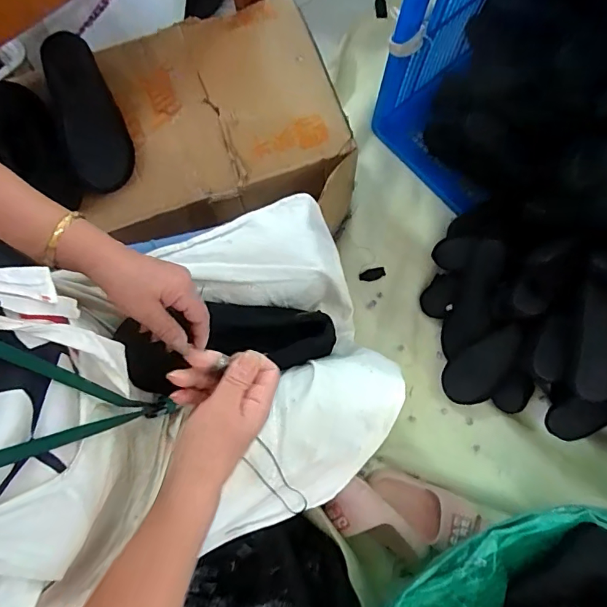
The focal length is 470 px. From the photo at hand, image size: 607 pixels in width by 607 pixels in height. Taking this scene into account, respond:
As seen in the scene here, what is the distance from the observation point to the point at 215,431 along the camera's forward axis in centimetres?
38.0

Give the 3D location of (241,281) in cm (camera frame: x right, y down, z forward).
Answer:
(-7.1, -2.5, 52.8)

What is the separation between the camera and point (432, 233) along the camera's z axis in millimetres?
984

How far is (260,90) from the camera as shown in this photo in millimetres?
733

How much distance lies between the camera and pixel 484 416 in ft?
2.99

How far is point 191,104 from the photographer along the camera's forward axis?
0.74 m

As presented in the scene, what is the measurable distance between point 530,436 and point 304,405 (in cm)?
62.3

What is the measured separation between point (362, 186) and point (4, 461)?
0.89m

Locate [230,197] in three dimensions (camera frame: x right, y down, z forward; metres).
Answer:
(-0.116, -0.169, 0.746)

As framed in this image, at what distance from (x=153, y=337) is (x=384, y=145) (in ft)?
2.50

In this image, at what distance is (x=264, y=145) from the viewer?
0.73 metres

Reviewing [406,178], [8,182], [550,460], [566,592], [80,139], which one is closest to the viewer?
[8,182]

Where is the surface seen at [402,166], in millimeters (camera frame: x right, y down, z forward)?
(219, -304, 1032)

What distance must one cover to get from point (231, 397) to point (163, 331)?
11.4cm

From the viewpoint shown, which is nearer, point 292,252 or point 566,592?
point 292,252

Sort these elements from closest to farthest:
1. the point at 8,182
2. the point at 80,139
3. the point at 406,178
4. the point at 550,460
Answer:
1. the point at 8,182
2. the point at 80,139
3. the point at 550,460
4. the point at 406,178

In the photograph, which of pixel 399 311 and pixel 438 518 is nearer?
pixel 438 518

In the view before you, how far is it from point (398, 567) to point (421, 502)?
0.446 ft

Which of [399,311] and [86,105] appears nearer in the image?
[86,105]

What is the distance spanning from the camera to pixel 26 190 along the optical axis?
43.4 centimetres

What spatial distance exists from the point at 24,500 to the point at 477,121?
0.92m

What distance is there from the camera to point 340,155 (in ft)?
2.43

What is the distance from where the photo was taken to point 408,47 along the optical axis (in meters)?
0.79
